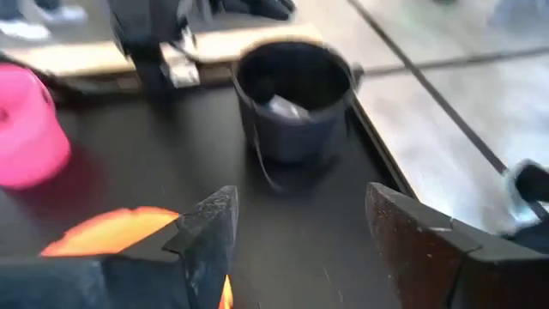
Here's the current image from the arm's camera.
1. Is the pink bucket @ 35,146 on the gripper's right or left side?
left
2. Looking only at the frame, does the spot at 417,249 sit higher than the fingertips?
no
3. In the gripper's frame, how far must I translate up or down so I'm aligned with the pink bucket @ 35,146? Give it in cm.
down: 6.9 cm
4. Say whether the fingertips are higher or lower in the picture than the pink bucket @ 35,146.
lower
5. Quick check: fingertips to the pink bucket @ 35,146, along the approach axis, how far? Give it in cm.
25.5 cm
